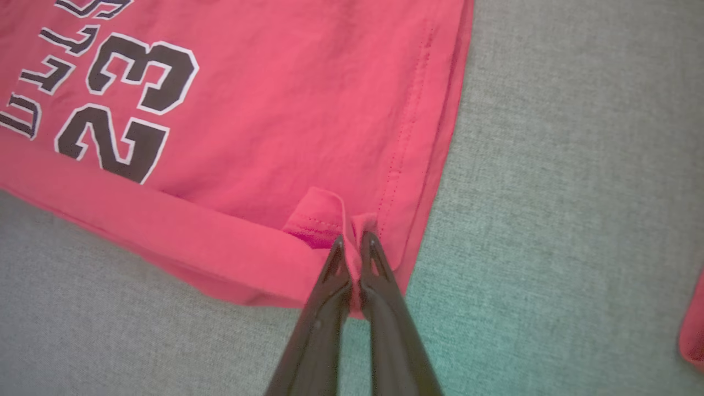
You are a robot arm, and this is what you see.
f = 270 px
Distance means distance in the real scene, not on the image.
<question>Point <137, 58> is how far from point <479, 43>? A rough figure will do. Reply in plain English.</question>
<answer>The distance from point <479, 43> to point <137, 58> is 20 cm.</answer>
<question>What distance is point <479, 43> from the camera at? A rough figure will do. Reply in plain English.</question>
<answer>Along the camera's viewing axis, point <479, 43> is 14 cm out.</answer>
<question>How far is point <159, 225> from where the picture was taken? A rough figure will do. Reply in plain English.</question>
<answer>The depth of point <159, 225> is 13 cm.</answer>
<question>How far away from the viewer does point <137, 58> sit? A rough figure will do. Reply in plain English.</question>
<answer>The distance from the camera to point <137, 58> is 16 cm.</answer>
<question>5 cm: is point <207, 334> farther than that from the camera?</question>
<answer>yes</answer>
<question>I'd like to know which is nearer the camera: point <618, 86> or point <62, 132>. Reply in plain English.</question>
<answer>Of point <618, 86> and point <62, 132>, nearest the camera position is point <618, 86>.</answer>
